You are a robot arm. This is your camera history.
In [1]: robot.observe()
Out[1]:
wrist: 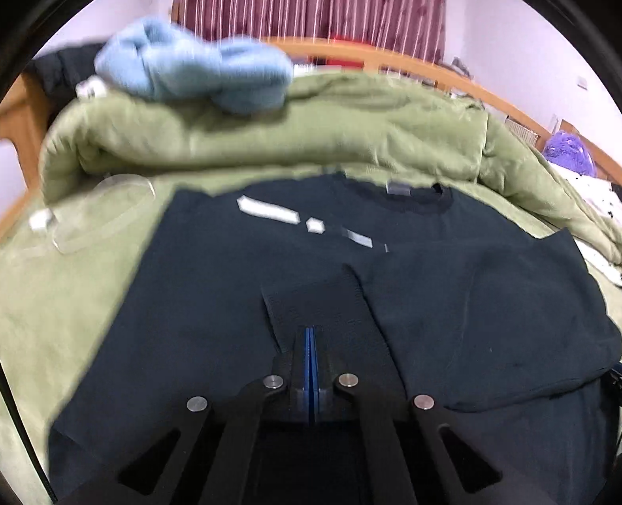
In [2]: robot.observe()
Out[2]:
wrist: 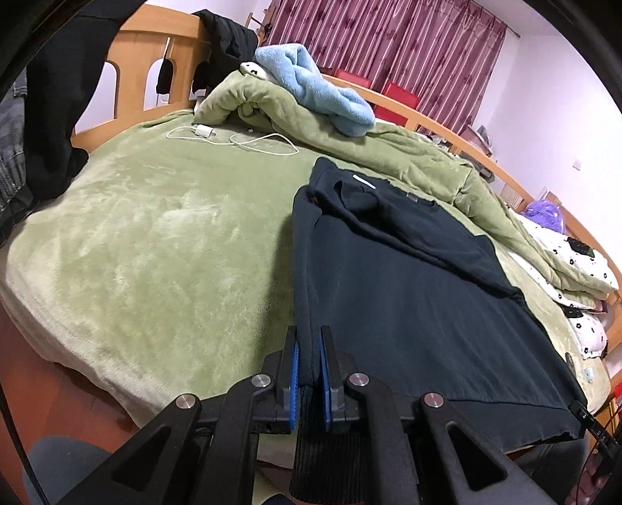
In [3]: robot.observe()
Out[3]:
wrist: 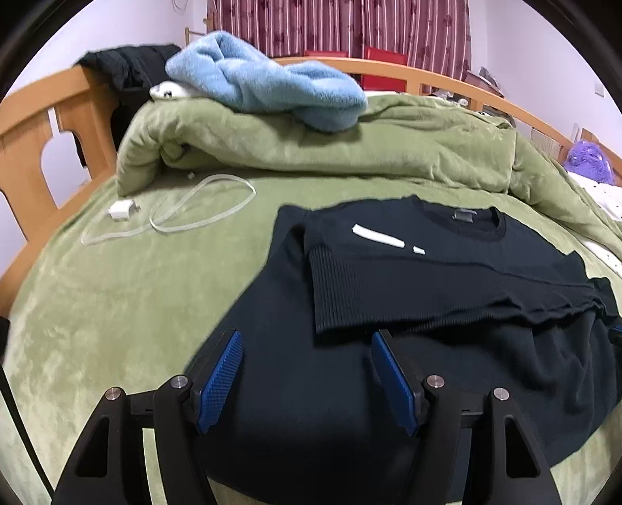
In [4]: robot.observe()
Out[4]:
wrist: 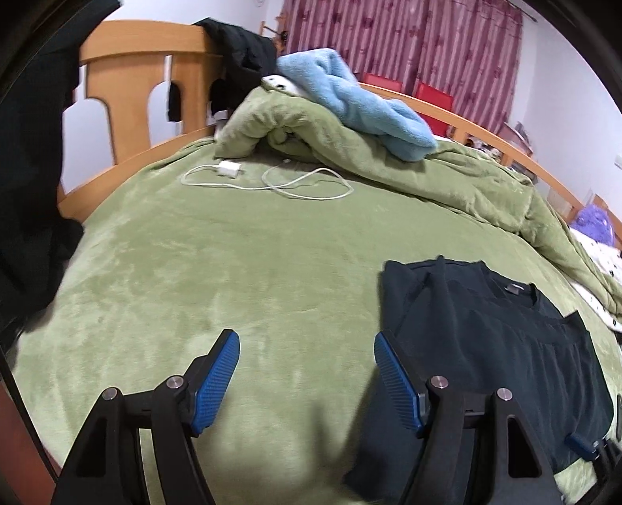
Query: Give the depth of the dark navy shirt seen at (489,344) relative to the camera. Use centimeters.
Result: 21.9 cm
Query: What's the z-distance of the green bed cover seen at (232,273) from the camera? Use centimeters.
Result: 27.0 cm
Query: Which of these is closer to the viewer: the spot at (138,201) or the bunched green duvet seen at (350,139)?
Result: the spot at (138,201)
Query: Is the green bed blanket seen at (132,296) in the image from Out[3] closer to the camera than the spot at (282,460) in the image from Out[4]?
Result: no
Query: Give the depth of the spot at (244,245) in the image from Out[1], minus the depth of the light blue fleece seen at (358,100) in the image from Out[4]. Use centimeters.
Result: -29.9 cm
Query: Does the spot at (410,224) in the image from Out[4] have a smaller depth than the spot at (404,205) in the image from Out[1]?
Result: no
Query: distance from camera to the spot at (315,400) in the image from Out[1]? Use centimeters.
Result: 7.1 cm
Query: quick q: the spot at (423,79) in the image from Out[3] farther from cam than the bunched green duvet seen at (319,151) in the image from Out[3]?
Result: yes
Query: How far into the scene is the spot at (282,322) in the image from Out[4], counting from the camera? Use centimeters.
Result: 23.0 cm
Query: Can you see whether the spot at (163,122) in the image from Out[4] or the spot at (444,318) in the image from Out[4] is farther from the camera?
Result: the spot at (163,122) in the image from Out[4]
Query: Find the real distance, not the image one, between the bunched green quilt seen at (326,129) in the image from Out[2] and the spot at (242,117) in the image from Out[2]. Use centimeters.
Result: 25.8 cm
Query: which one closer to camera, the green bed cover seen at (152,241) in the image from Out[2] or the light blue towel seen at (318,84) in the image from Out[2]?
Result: the green bed cover
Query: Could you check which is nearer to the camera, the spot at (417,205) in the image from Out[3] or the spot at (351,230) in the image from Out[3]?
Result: the spot at (351,230) in the image from Out[3]
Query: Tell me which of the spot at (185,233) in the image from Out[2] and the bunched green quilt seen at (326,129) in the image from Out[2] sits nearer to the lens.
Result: the spot at (185,233) in the image from Out[2]
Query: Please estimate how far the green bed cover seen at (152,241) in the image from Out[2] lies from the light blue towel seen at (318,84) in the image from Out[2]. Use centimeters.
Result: 62.9 cm
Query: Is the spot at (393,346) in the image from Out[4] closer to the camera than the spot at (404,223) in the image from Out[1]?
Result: yes
